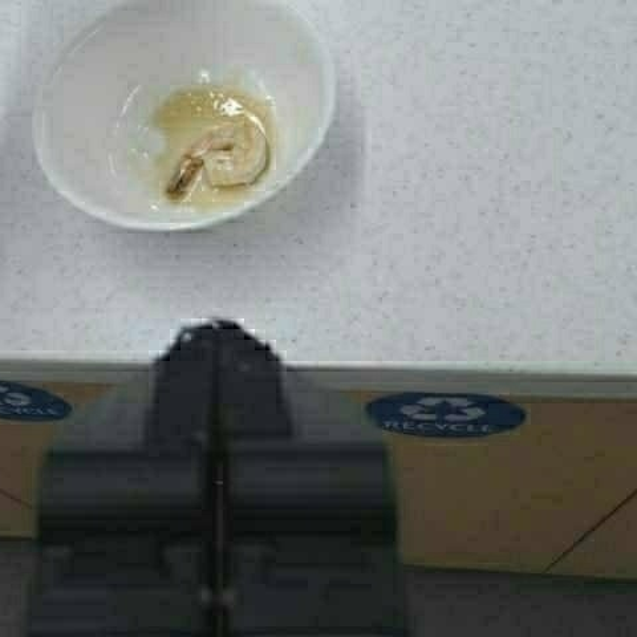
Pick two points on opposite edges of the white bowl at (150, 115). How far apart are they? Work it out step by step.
Actual span ≈ 14.7 cm
Opposite edges: (33, 115), (332, 115)
Apparent span = 332 − 33 = 299 px
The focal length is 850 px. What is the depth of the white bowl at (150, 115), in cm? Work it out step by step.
Distance = focal length × actual span / apparent span = 850 × 14.7 / 299 = 41.8 cm
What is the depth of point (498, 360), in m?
0.385
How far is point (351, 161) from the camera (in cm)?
42.9
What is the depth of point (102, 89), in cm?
44.6
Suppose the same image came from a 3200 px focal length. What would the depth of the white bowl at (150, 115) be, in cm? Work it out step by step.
Distance = focal length × actual span / apparent span = 3200 × 14.7 / 299 = 157.3 cm
